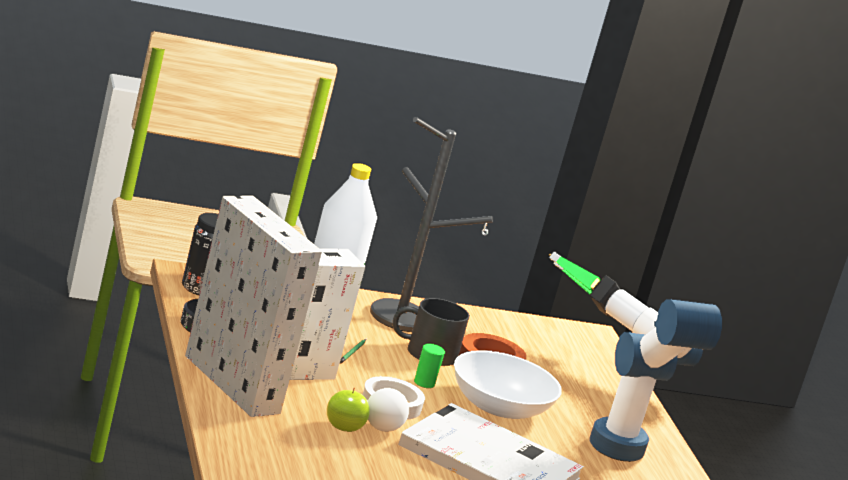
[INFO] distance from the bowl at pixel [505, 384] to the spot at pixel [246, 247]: 0.56 m.
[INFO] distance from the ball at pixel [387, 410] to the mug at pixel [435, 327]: 0.32 m.
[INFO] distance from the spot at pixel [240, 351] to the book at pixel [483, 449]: 0.40 m.
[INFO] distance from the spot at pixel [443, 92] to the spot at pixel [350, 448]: 4.60 m.
